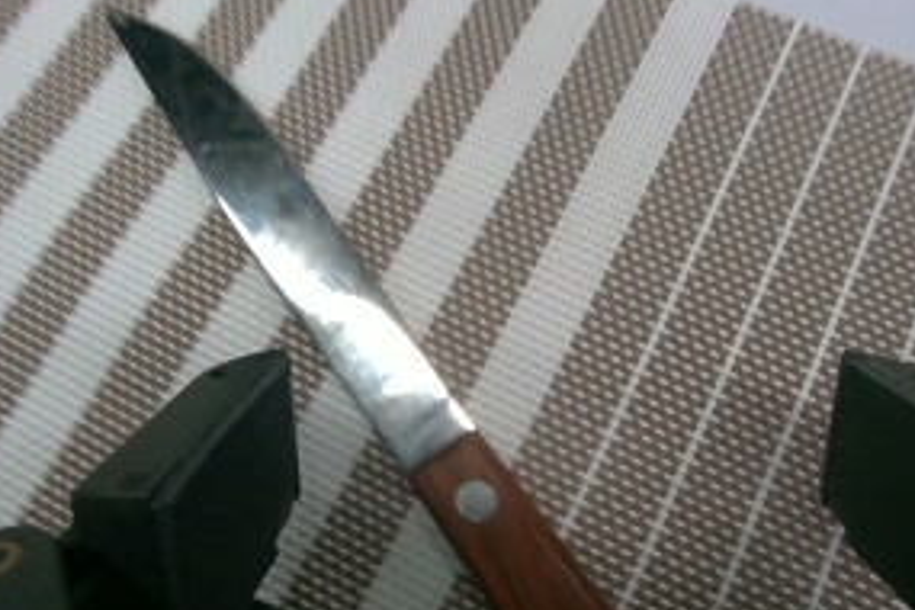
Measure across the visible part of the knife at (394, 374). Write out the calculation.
Physical span ≈ 1.2 cm
Opposite edges: (358, 401), (423, 354)
Apparent span = √((423 − 358)² + (401 − 354)²) = 80 px
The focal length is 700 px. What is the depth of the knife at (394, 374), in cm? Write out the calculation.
Distance = focal length × physical span ÷ apparent span = 700 × 1.2 ÷ 80 = 10.5 cm
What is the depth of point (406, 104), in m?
0.121
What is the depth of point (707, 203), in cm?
11.7
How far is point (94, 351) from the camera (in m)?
0.112
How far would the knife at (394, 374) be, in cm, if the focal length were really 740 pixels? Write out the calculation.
Distance = focal length × physical span ÷ apparent span = 740 × 1.2 ÷ 80 = 11.1 cm
